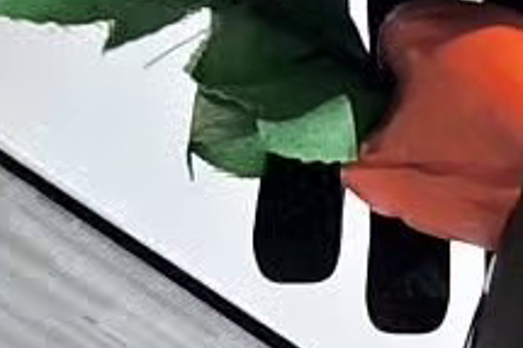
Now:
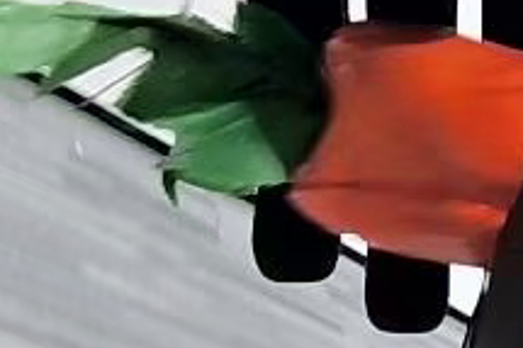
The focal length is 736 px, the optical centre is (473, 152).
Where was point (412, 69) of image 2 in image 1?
moved
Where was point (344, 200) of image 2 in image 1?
moved
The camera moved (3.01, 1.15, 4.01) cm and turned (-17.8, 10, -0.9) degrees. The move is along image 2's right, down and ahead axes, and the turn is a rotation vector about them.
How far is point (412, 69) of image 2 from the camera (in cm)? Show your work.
In image 1: it moved, so can't triangulate
Depth: about 11.5 cm
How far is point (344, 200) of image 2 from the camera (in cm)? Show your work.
In image 1: it moved, so can't triangulate
Depth: about 11.9 cm
